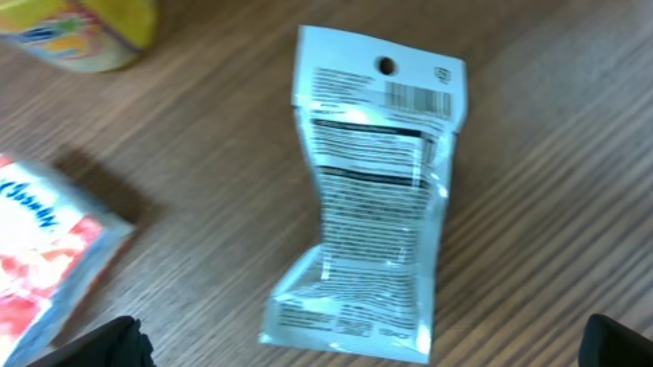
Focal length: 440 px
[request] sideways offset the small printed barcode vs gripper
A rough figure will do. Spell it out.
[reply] Right two centimetres.
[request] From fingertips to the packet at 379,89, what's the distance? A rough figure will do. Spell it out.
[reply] Twelve centimetres.
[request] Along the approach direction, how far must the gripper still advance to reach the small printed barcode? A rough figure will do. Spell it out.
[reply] Twelve centimetres.
